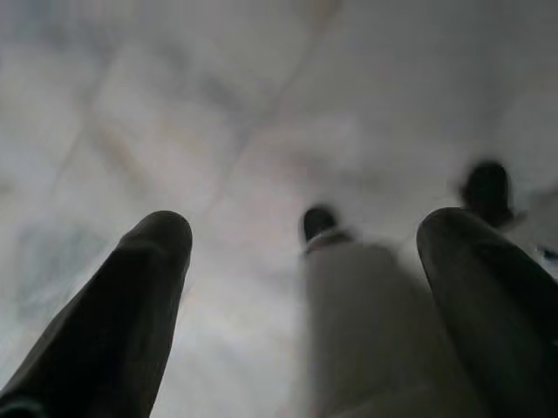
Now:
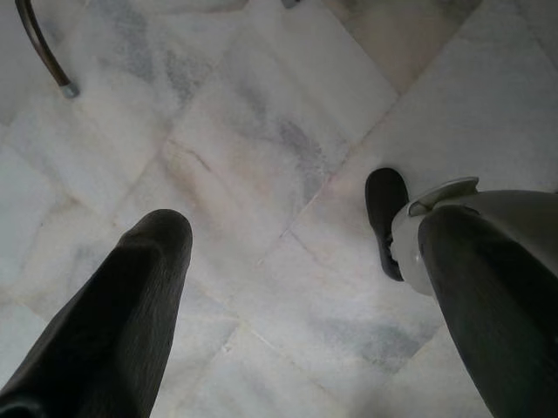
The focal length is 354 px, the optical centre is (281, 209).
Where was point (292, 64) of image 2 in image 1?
[207, 13]
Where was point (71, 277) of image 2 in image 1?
[20, 261]
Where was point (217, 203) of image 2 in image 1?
[152, 166]
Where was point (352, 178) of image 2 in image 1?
[283, 122]
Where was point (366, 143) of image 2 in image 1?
[292, 84]
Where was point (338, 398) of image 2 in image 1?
[300, 345]
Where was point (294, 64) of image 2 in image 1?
[209, 13]
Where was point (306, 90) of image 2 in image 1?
[225, 37]
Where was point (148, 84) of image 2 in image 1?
[64, 52]
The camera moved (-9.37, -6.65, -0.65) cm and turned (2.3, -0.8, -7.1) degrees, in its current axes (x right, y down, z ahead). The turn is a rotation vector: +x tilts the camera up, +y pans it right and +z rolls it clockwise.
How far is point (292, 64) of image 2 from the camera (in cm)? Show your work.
Same point in image 1: (207, 13)
Lens distortion: small
With the camera's turn undone = (207, 13) rotated by (-2.3, 0.8, 7.1) degrees = (237, 24)
Parallax in x = 237 - 292 = -55 px
Pixels from centre = 237 - 281 = -44 px
Depth = (focal length × move right - pixels from centre × move ahead) / parallax = (354 × (-9.37) - (-44) × (-0.65)) / (-55) = (-3316.98 - 28.6) / (-55) = -3345.58 / (-55) = 60.8 cm
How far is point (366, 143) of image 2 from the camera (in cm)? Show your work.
Same point in image 1: (292, 84)
Lens distortion: small
With the camera's turn undone = (292, 84) rotated by (-2.3, 0.8, 7.1) degrees = (311, 102)
Parallax in x = 311 - 366 = -55 px
Pixels from centre = 311 - 281 = 30 px
Depth = (focal length × move right - pixels from centre × move ahead) / parallax = (354 × (-9.37) - 30 × (-0.65)) / (-55) = (-3316.98 - (-19.5)) / (-55) = -3297.48 / (-55) = 60.0 cm
